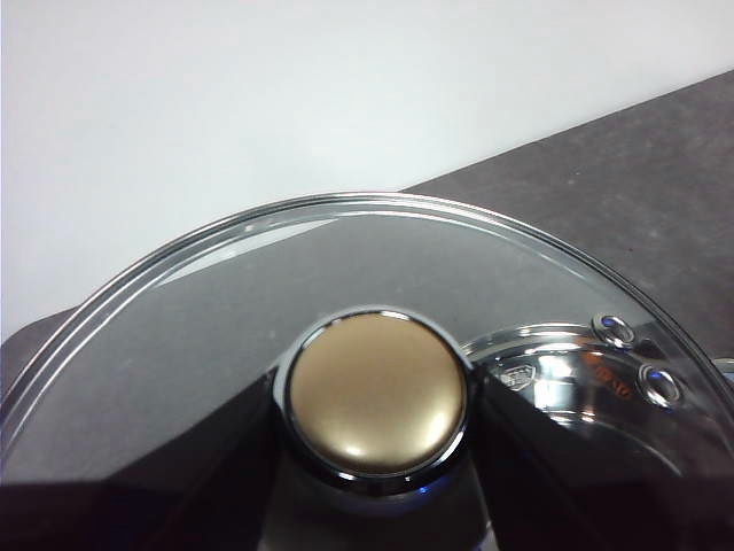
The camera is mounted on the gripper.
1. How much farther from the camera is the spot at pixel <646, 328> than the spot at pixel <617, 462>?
Something like 3.2 in.
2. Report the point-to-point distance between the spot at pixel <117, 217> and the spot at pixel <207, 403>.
Just about 24.0 in.
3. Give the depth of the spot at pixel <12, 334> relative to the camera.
Its depth is about 29.3 in.
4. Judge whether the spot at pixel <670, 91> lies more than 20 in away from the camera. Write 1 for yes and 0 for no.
1
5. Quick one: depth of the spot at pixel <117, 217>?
27.5 in or so.
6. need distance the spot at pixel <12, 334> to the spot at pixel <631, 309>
approx 32.9 in
